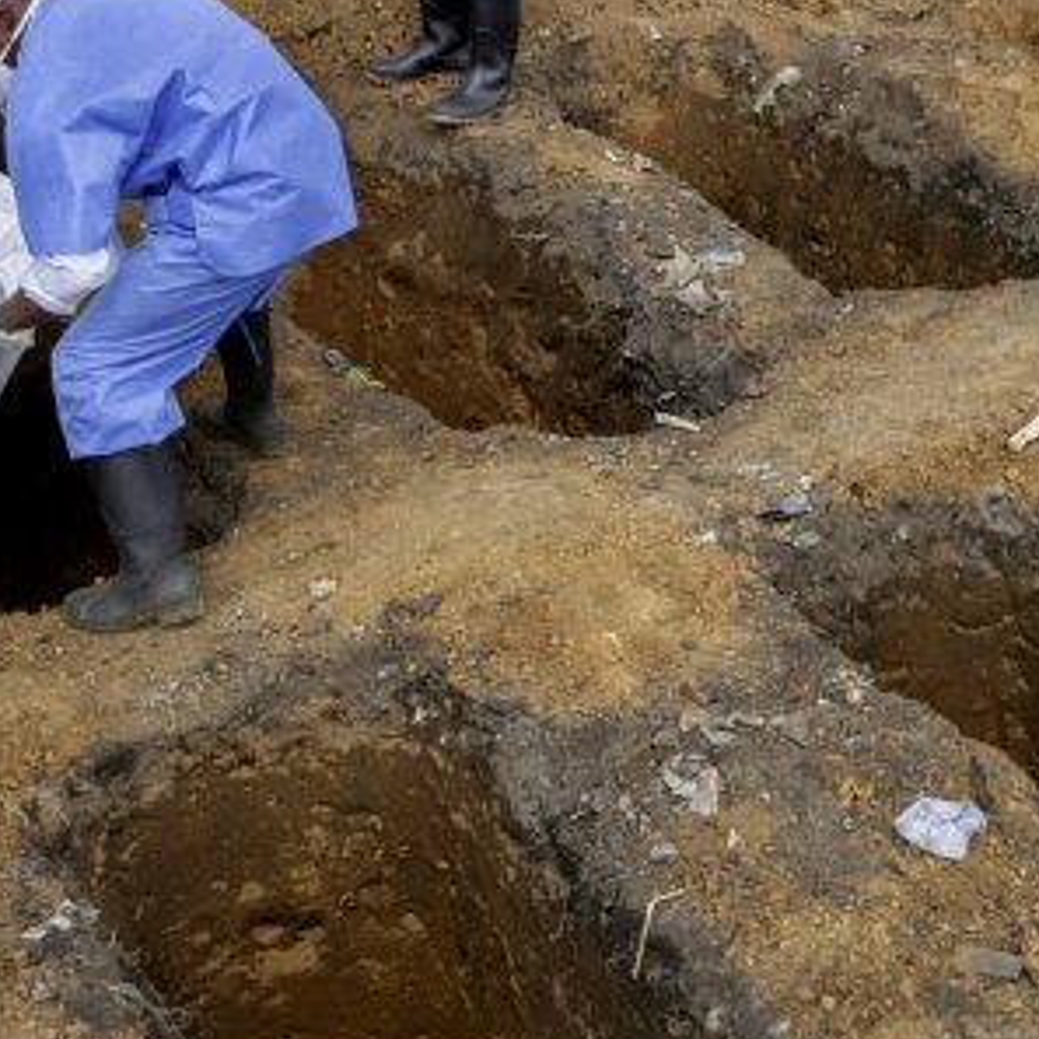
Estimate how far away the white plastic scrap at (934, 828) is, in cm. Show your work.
Endpoints: (892, 826), (986, 826)
Physical span ≈ 18.2 cm
Span in the image = 986 − 892 = 94 px
Focal length ≈ 1890 px
Distance = focal length × physical span / span in the image = 1890 × 18.2 / 94 = 365.9 cm
